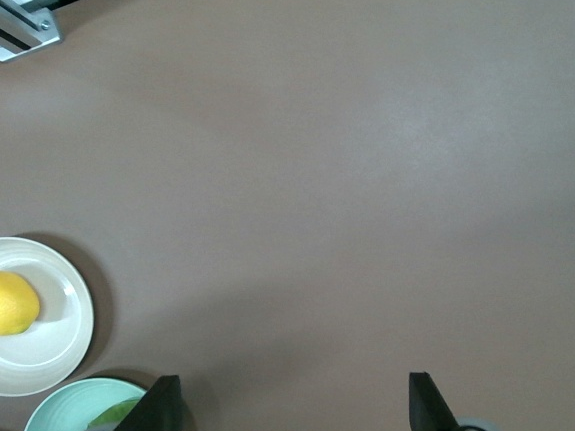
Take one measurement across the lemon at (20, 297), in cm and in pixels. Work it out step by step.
Real size ≈ 6.6 cm
Edges: (20, 276), (20, 332)
Size in pixels = 332 - 276 = 56 px
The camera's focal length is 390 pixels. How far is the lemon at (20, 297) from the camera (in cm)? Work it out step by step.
Distance from the camera = focal length × real size / size in pixels = 390 × 6.6 / 56 = 46.0 cm
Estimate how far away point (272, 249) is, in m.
0.50
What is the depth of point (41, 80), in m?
0.48
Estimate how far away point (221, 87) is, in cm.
48.6
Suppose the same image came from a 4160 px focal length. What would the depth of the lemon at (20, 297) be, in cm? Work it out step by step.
Distance from the camera = focal length × real size / size in pixels = 4160 × 6.6 / 56 = 490.3 cm
